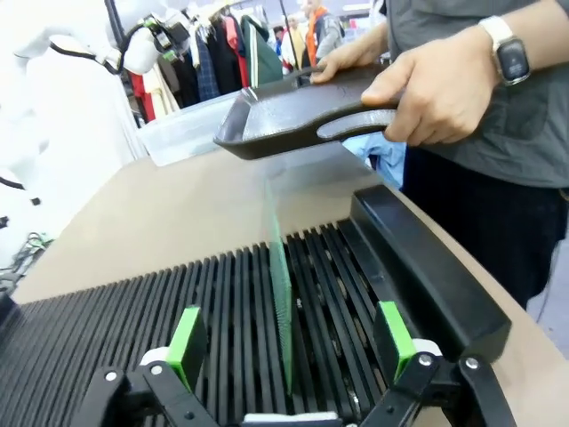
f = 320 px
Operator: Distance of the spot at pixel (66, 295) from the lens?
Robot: Close to 285 mm.
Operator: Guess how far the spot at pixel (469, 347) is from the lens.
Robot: 123 mm, roughly.
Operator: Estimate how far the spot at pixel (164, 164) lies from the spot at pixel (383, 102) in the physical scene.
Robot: Roughly 633 mm in a straight line.
